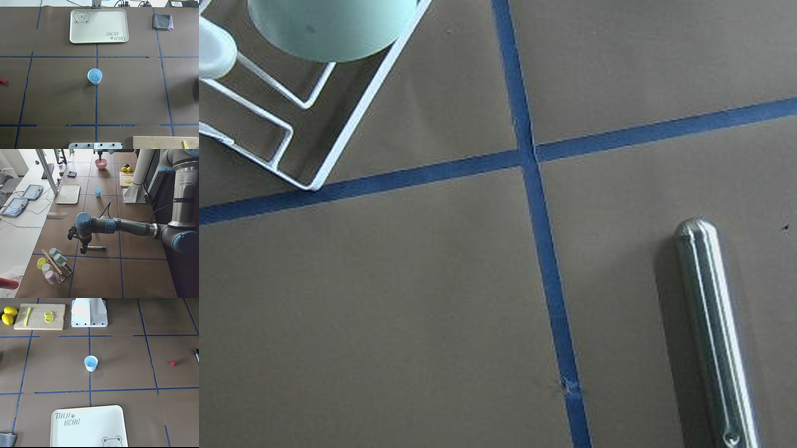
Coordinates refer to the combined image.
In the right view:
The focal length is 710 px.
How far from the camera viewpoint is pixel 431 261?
0.404 meters

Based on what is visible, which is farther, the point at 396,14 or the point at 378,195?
the point at 378,195

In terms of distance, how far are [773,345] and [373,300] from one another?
0.227 metres

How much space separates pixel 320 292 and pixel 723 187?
23.6 cm

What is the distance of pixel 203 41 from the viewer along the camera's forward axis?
25.1cm

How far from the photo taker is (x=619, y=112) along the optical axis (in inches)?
15.79

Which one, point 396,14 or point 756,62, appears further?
point 756,62

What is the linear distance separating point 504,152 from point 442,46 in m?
0.071

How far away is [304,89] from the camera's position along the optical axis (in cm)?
40.7

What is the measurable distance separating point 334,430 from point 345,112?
0.180 m

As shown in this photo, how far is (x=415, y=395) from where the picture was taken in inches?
15.83

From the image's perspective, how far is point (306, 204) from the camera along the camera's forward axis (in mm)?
408

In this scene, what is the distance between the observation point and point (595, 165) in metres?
0.401

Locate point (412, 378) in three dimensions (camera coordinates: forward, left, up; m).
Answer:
(0.402, 0.048, -0.088)

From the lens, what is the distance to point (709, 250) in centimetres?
37.9

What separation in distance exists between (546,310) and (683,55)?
16.5cm

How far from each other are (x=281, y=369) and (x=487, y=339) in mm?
117

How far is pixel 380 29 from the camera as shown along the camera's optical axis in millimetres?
308

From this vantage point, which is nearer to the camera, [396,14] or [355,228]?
[396,14]

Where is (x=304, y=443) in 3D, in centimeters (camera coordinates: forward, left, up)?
(40.4, 10.9, -12.4)

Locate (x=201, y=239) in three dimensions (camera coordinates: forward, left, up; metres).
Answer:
(0.410, 0.169, -0.009)
